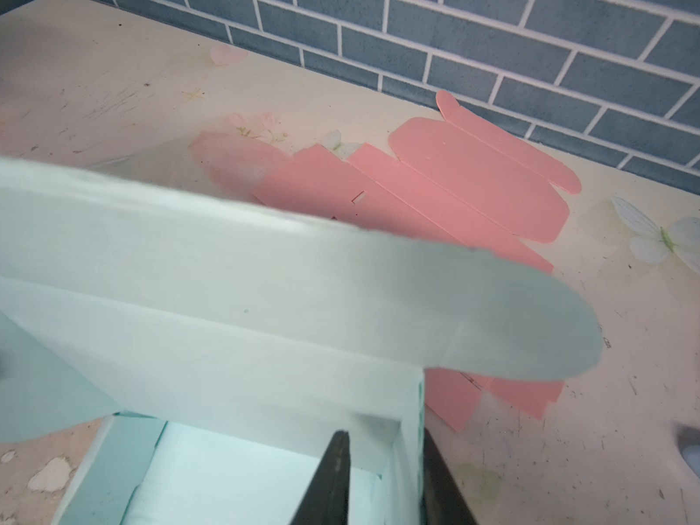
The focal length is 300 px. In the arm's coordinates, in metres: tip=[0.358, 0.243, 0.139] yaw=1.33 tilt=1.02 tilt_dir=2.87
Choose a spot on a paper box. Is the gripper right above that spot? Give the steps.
Paper box: at (257, 325)
Spot straight below the gripper: (365, 458)
Error right in the picture: about -0.031 m
Error up in the picture: about 0.023 m
Picture right, in the arm's axes = (cos(yaw), sin(yaw)) = (cos(1.33), sin(1.33)) = (0.238, 0.971)
Picture up, in the arm's axes = (-sin(yaw), cos(yaw)) = (-0.971, 0.238)
Move = error right * picture right + error up * picture up = -0.031 * (0.238, 0.971) + 0.023 * (-0.971, 0.238) = (-0.030, -0.025) m
Target = tip + move = (0.358, 0.243) + (-0.030, -0.025) = (0.328, 0.218) m
Length of the move = sqrt((-0.030)^2 + (-0.025)^2) = 0.039 m
Lined up (within 0.02 m)? 0.039 >= 0.02, so no
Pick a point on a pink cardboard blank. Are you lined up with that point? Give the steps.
Pink cardboard blank: at (458, 115)
Spot straight below the gripper: (365, 458)
Error right in the picture: about 0.118 m
Error up in the picture: about 0.363 m
Picture right, in the arm's axes = (cos(yaw), sin(yaw)) = (cos(1.33), sin(1.33)) = (0.238, 0.971)
Picture up, in the arm's axes = (-sin(yaw), cos(yaw)) = (-0.971, 0.238)
Move = error right * picture right + error up * picture up = 0.118 * (0.238, 0.971) + 0.363 * (-0.971, 0.238) = (-0.324, 0.201) m
Target = tip + move = (0.358, 0.243) + (-0.324, 0.201) = (0.034, 0.444) m
Length of the move = sqrt((-0.324)^2 + 0.201^2) = 0.381 m
Lined up (within 0.02 m)? 0.381 >= 0.02, so no
